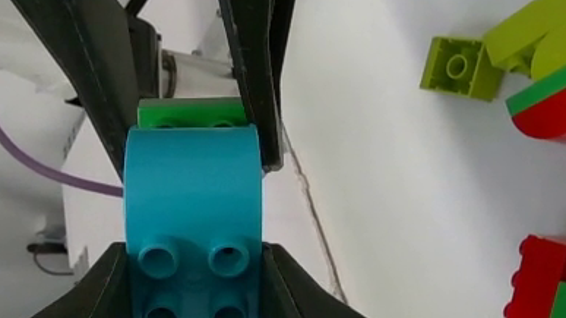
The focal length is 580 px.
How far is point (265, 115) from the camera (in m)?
0.159
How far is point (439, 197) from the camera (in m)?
0.345
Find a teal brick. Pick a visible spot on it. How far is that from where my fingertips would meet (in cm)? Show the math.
Where the fingertips would meet: at (197, 256), depth ≈ 14.9 cm
Teal brick: at (192, 188), depth ≈ 13.1 cm
Ahead = object depth - fingertip depth = 13.1 - 14.9 = -1.8 cm
Right of the fingertips ≈ -0.1 cm
Down from the fingertips ≈ -1.8 cm
Distance = √(ahead² + right² + down²) = √((-1.8)² + (-0.1)² + (-1.8)²) = 2.5 cm
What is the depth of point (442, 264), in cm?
33.9
